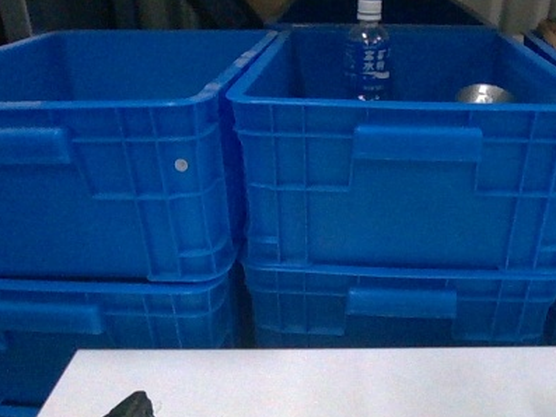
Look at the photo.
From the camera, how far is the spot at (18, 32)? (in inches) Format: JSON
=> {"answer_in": 32.6}
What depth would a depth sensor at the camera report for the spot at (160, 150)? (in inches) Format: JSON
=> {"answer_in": 18.0}
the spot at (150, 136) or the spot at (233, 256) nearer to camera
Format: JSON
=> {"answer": "spot at (150, 136)"}
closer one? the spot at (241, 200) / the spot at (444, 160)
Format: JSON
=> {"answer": "spot at (444, 160)"}
